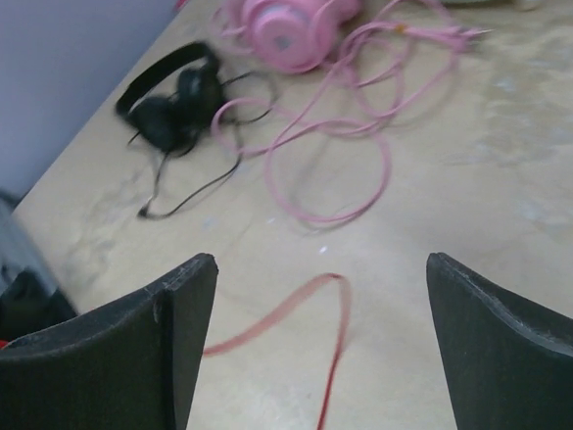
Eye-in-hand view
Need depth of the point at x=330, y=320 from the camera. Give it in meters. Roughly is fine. 0.38
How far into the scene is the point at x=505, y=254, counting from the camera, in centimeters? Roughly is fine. 33
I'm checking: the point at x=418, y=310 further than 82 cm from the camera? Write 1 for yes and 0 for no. 0
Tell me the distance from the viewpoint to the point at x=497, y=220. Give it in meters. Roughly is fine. 0.34
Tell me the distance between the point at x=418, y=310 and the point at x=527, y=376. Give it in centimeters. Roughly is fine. 28
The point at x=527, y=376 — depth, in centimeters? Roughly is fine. 7
